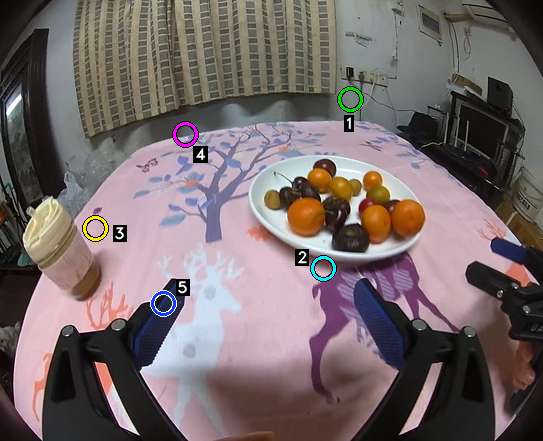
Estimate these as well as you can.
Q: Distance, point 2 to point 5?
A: 17.3 cm
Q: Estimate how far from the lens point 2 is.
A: 21.7 cm
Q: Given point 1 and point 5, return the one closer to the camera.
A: Point 5
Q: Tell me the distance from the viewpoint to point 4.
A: 100.7 cm
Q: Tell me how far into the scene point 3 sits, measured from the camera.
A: 28.5 cm
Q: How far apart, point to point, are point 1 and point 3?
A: 130.8 cm
